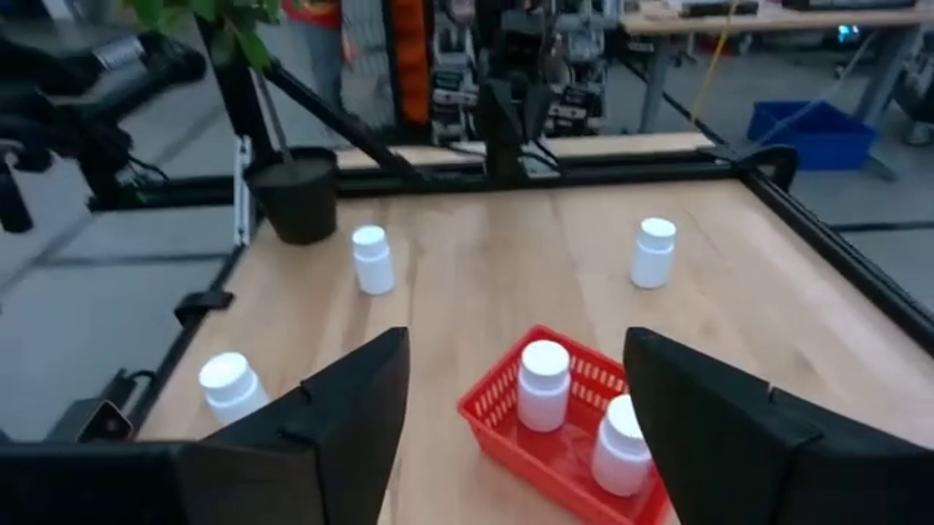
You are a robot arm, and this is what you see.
[INFO] the white cap located at (546, 358) span across: 35 mm.
